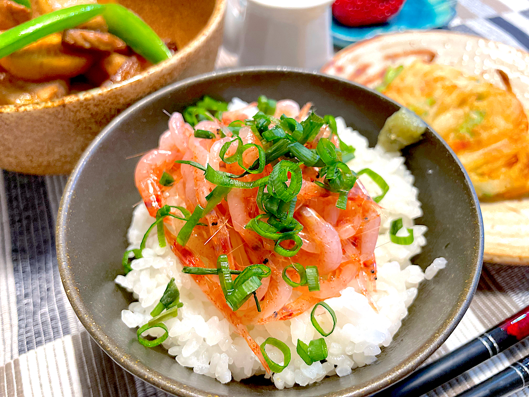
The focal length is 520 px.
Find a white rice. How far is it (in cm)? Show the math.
Location: (350, 307)
Edge pixels: (128, 326), (443, 260)
Apparent size = √((443 − 128)² + (326 − 260)²) = 322 px
True size ≈ 9.0 cm
Distance from the camera = focal length × true size / apparent size = 520 × 9.0 / 322 = 14.5 cm
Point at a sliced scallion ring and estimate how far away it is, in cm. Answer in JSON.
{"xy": [282, 350], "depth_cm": 13.7}
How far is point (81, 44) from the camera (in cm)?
17.6
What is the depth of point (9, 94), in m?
0.170
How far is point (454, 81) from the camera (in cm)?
20.5
